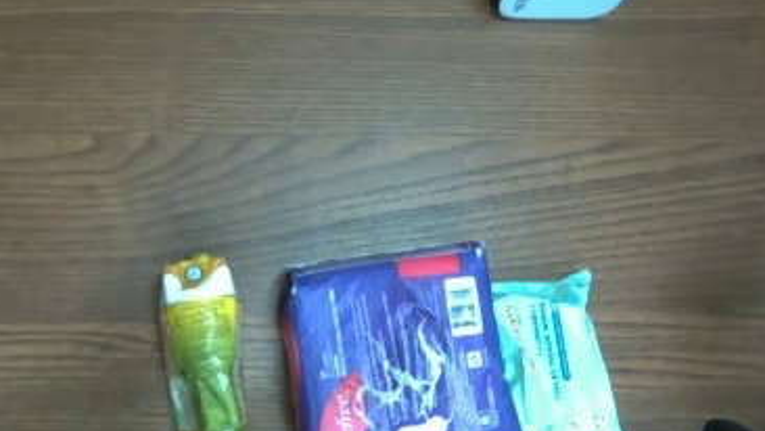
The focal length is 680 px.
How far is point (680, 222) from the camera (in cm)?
47.6
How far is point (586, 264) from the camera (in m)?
0.464
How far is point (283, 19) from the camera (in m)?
0.476
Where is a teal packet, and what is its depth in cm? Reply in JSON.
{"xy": [557, 375], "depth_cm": 41.5}
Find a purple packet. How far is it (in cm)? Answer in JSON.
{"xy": [398, 386], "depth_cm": 37.7}
